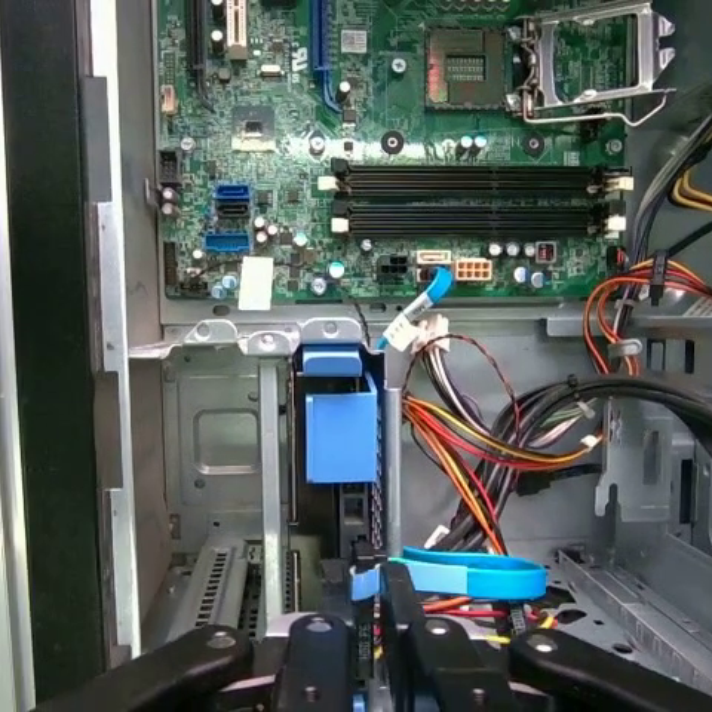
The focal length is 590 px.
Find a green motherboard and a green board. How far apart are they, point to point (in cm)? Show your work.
Green motherboard: pixel (341, 140), depth ≈ 30.2 cm
Green board: pixel (371, 33), depth ≈ 30.0 cm
Offset across the image ≈ 5.7 cm
Depth offset = 30.2 − 30.0 = 0.2 cm
Total distance = √(offset across the image² + depth offset²) = √(5.7² + 0.2²) = 5.7 cm
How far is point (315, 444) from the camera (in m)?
0.170
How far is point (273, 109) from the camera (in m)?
0.300
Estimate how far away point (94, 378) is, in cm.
15.3
